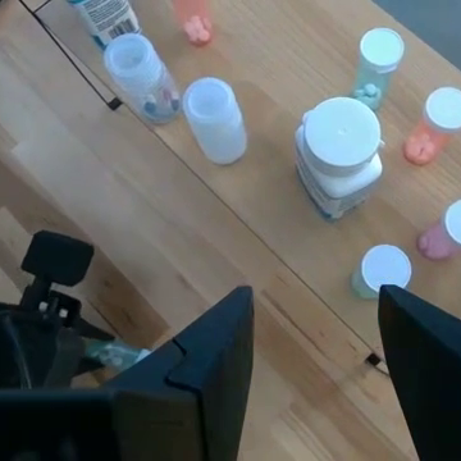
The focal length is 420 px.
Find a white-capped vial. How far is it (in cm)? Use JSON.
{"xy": [135, 64], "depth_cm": 25.4}
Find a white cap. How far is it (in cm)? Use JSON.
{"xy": [382, 42], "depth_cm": 24.6}
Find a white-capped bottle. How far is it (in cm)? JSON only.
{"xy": [339, 142], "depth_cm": 21.1}
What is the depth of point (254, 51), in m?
0.32
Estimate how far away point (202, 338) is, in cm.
7.5
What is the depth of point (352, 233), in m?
0.28
